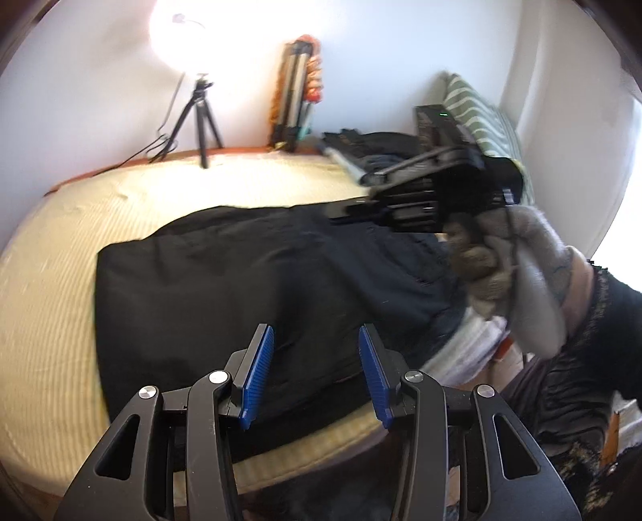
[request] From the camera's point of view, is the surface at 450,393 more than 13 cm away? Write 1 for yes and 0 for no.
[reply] 0
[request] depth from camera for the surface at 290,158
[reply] 48.7 cm
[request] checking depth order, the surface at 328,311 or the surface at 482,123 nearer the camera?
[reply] the surface at 328,311
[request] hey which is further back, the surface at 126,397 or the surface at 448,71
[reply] the surface at 448,71
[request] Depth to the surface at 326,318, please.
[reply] 20.4 cm
